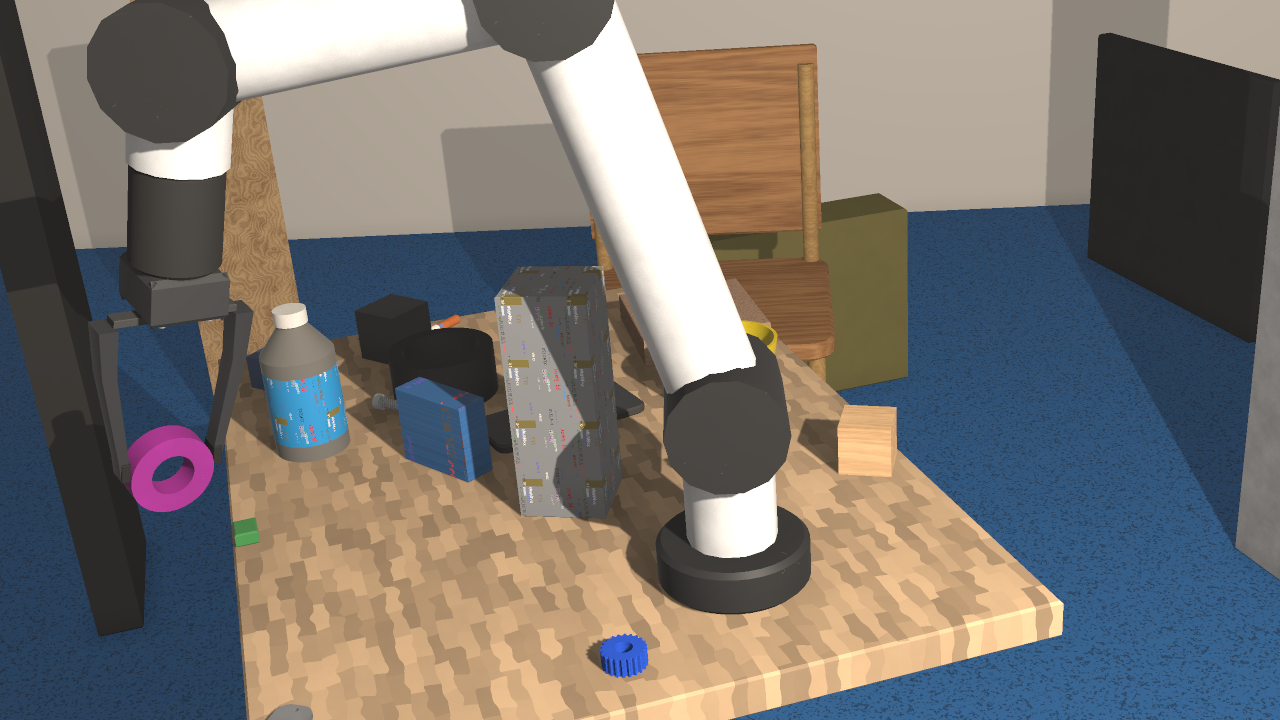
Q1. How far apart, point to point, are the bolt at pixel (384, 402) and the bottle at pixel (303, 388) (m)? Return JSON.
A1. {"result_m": 0.12}

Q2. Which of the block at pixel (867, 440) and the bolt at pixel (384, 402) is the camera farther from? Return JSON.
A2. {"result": "bolt"}

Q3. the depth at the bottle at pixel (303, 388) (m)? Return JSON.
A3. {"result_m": 1.29}

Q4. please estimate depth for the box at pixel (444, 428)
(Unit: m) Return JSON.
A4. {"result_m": 1.25}

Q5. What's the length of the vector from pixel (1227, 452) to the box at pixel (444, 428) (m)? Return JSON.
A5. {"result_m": 2.04}

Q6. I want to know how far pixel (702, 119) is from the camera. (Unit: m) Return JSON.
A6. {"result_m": 2.56}

